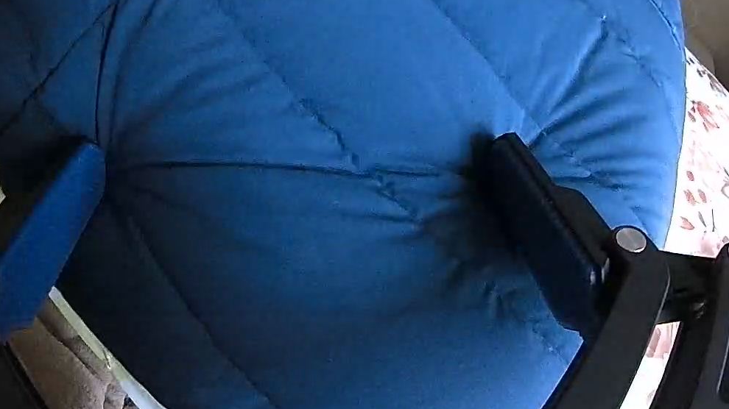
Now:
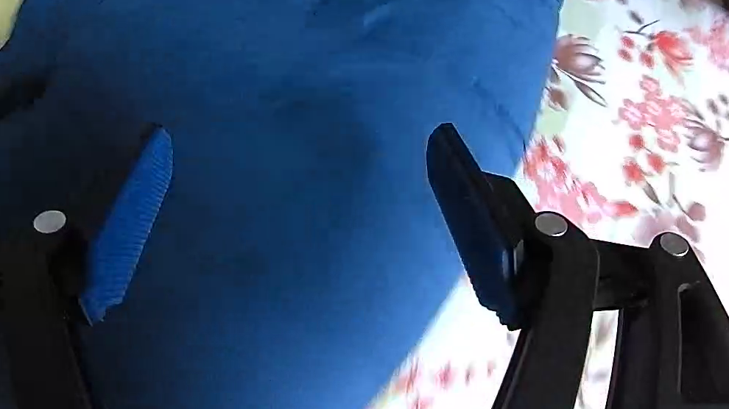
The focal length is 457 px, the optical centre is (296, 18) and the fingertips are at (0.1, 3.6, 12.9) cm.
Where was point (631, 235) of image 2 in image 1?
[696, 249]
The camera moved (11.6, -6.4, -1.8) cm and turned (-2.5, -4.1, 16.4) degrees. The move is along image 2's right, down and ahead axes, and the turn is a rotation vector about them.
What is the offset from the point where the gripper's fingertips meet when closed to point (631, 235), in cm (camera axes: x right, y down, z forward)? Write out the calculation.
Same point in image 1: (696, 249)
Lens distortion: too large to triangulate
Estimated depth ≈ 19.9 cm
Right of the camera ≈ 20.5 cm
Down from the camera ≈ 13.3 cm
Offset = (right, down, depth) - fingertips = (20.5, 13.3, 19.9) - (0.1, 3.6, 12.9) = (20.4, 9.7, 7.0) cm
Between the fingers? no
